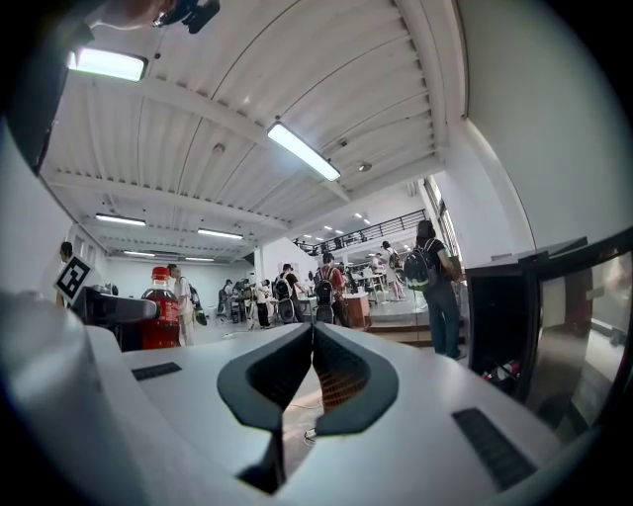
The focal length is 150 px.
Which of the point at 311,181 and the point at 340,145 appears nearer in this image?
the point at 340,145

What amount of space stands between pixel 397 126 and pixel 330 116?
0.908m

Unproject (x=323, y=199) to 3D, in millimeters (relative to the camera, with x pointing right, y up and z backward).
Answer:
(166, 1144, -3199)

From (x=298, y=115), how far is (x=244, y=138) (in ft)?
2.351

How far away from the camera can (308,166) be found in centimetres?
196.5

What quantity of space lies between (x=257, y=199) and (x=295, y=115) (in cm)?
182.2

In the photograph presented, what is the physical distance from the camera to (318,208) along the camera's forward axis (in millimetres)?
3501

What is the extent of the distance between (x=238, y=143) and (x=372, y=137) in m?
1.775

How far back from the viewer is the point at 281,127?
117.9cm

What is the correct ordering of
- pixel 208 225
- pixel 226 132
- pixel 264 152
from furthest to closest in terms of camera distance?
pixel 208 225
pixel 264 152
pixel 226 132

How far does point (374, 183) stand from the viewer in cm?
267.5

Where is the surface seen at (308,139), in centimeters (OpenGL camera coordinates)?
(-10.7, 143.9, -168.1)

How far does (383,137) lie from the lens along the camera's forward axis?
5.600 ft

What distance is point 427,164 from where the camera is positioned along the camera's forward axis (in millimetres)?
2052

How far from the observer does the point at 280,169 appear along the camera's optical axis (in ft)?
7.083

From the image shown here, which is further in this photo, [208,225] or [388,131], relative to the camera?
[208,225]

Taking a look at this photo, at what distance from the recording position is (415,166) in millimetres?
2181
